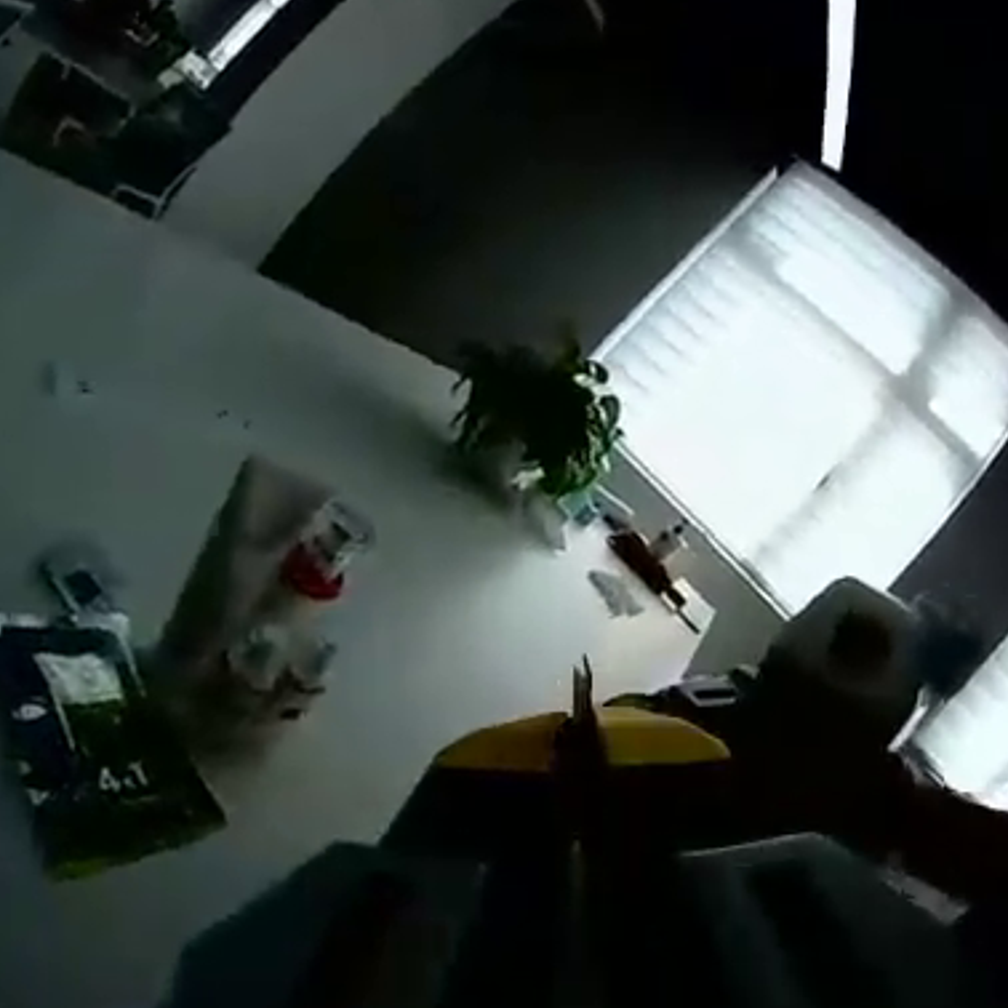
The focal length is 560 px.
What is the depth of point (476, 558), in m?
0.835
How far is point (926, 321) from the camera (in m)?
2.258
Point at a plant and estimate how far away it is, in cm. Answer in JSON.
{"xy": [550, 409], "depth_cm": 109.3}
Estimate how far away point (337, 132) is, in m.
2.452
